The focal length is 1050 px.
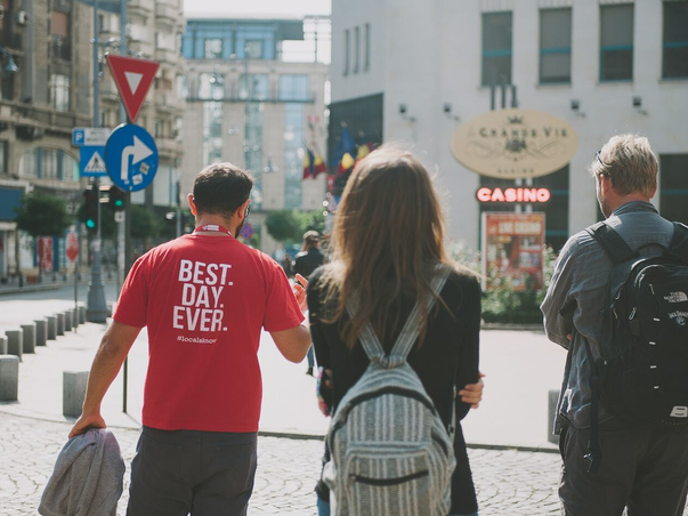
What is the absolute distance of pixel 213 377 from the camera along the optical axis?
11.9ft

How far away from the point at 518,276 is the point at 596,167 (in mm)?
21338

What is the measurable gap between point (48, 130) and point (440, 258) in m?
57.1

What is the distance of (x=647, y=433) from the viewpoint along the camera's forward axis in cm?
340

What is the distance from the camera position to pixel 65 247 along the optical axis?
2355 inches

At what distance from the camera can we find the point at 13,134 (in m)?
54.2

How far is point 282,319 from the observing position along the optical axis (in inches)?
149

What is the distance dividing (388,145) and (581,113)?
2899cm

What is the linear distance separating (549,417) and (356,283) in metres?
6.26

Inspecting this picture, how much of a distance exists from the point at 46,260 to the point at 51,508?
54590 millimetres

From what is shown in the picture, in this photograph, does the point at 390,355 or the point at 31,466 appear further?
the point at 31,466

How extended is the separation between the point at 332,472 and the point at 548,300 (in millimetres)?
1341

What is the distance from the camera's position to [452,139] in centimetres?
2605

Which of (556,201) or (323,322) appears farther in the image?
(556,201)

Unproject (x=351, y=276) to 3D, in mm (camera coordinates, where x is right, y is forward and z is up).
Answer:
(21, 2701, -49)

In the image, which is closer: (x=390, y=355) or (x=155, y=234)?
(x=390, y=355)

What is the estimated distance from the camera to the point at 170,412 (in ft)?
11.8

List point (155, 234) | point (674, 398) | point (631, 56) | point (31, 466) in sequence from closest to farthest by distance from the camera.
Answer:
point (674, 398) < point (31, 466) < point (631, 56) < point (155, 234)

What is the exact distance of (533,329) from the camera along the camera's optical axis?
23160 mm

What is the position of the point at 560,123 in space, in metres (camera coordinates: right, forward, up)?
(5.43, 26.27, 3.36)

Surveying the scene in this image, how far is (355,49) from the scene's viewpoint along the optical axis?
1476 inches

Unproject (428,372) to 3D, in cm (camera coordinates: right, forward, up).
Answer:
(22, 268, -29)

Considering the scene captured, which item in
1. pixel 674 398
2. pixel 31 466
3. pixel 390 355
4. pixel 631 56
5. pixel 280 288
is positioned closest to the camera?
pixel 390 355
